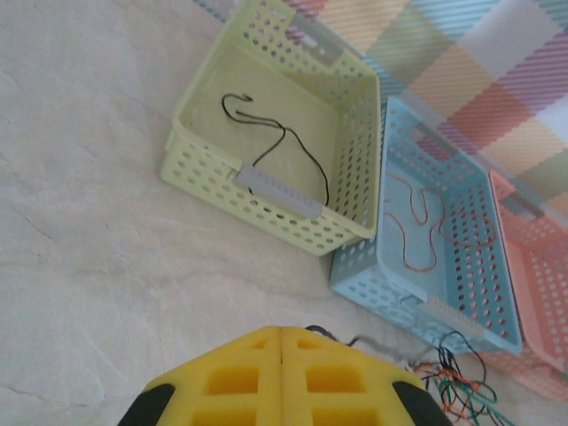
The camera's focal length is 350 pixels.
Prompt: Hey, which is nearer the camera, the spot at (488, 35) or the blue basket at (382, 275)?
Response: blue basket at (382, 275)

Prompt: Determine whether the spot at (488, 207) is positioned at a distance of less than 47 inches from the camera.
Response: Yes

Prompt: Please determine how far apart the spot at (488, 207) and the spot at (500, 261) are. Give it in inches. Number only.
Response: 3.8

